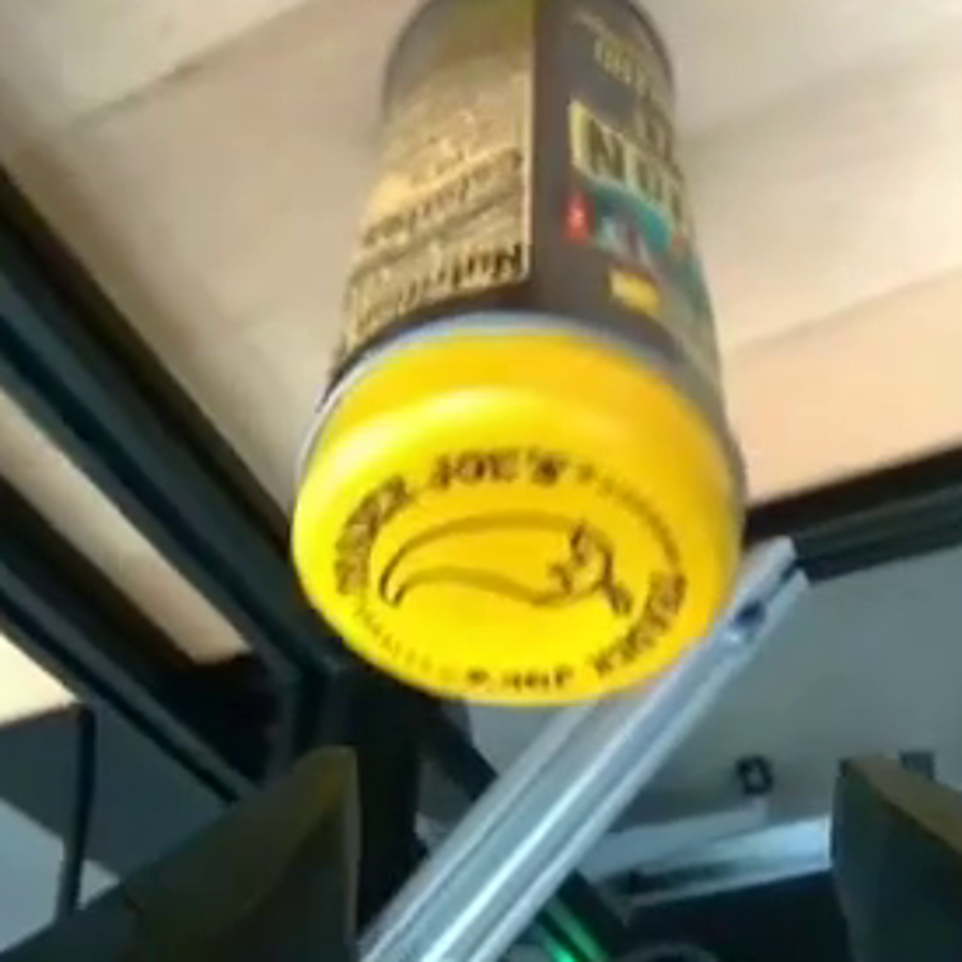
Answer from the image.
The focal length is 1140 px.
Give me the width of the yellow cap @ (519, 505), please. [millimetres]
Maybe 48 mm.
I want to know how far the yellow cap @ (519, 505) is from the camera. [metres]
That's 0.119 m.
